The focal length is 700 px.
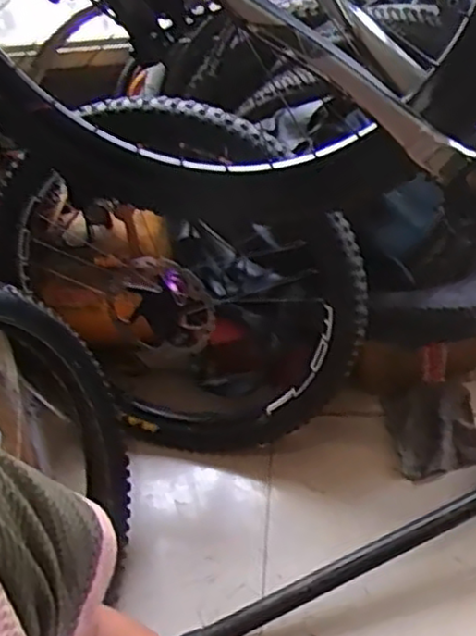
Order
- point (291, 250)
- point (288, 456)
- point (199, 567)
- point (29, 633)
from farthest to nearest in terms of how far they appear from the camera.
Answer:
point (288, 456) → point (199, 567) → point (291, 250) → point (29, 633)

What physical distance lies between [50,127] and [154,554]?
781 mm

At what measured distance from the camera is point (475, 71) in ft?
2.257

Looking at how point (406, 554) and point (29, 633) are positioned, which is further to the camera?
point (406, 554)

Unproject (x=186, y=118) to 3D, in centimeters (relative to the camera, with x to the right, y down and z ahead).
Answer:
(-7.9, -30.3, 106.9)

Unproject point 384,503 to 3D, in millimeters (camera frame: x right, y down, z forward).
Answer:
(273, 342, 1297)

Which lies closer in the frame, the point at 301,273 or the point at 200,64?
the point at 301,273

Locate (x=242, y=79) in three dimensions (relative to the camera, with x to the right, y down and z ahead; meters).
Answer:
(0.010, -0.473, 1.386)

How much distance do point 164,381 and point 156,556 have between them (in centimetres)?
38.6

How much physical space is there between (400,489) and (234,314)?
1.486 feet

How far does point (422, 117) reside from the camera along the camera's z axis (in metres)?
0.736

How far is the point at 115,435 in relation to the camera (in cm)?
125.7

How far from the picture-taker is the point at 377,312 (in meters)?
1.186

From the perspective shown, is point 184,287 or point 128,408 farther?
point 128,408

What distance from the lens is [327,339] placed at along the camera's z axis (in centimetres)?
120.4

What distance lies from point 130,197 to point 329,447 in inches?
27.44

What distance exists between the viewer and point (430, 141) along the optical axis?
0.711 meters

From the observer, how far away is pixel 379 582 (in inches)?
45.35

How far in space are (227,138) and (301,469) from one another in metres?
0.672

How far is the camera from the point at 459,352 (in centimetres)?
145.3

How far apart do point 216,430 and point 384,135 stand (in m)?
0.776

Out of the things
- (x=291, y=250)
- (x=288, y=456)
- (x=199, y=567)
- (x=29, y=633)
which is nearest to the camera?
(x=29, y=633)

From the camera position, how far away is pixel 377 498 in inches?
51.44
